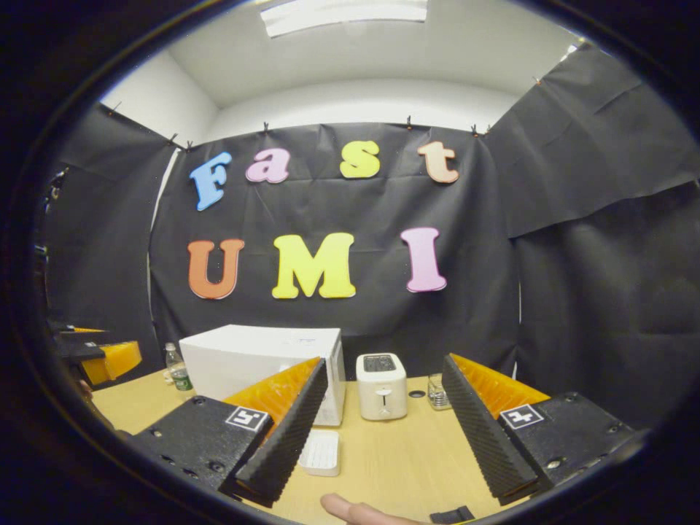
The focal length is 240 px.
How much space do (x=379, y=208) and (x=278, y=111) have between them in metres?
1.133

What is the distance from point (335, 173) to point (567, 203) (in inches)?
39.96

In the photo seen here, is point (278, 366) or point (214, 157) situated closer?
point (278, 366)

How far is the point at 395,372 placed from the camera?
52.2 cm

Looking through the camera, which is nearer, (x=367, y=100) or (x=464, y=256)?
(x=464, y=256)

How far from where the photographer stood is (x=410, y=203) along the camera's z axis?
98.6 cm

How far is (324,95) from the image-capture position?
4.133ft

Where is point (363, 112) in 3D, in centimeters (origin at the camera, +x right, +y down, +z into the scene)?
(5.4, -108.5, 119.9)

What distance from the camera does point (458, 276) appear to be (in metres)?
0.915

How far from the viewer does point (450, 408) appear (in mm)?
494

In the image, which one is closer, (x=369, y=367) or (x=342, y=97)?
(x=369, y=367)

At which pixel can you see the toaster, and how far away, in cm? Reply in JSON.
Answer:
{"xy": [380, 385], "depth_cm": 49.3}

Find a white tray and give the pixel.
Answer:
(321, 451)

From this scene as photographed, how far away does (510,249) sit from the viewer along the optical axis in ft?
2.920

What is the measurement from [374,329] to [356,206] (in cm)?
60.9

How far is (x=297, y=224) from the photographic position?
3.316ft

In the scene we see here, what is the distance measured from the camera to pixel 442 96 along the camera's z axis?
1.304 meters

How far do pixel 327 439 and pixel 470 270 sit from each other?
0.891m

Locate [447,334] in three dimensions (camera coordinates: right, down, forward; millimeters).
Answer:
(404, 345, 878)
